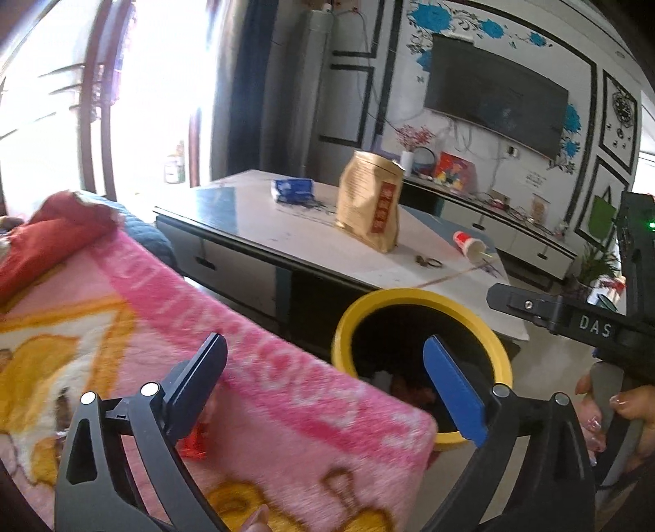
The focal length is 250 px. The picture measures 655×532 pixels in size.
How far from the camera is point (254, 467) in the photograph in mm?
128

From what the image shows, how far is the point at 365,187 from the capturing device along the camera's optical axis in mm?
645

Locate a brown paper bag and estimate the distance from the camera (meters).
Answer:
(371, 205), 0.642 meters

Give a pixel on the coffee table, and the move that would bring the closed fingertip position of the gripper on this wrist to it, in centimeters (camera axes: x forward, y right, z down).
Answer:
[287, 242], offset (54.3, -10.4, -10.7)

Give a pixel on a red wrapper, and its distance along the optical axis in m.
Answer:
(195,444), 0.128 m

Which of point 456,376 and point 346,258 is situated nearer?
point 456,376

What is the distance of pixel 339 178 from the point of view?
2279 millimetres

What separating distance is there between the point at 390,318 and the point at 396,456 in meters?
0.272

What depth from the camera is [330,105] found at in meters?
1.968

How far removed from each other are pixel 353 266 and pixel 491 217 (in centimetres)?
149.2

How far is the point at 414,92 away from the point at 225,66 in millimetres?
1498

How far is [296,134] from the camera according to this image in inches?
74.77

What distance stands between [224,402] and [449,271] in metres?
0.663

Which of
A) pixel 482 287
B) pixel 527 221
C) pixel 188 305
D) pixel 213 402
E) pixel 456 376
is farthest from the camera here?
pixel 527 221

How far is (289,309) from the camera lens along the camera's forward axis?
71.5 cm

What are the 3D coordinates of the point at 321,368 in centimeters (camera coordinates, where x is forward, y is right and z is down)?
(21.2, -0.4, 8.8)

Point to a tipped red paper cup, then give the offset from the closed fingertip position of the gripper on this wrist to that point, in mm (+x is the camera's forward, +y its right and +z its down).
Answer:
(469, 244), offset (588, 466, -115)

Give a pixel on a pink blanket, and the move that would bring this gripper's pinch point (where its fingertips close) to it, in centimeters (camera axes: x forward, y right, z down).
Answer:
(287,368), offset (7.5, -3.3, 5.2)

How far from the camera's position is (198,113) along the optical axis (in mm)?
1382

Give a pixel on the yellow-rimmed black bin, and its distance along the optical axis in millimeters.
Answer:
[422, 295], 407 millimeters

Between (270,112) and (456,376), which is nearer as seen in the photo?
(456,376)

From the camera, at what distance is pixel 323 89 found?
5.914 feet

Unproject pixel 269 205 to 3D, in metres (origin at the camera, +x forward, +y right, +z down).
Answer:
(0.880, -0.205, -0.230)
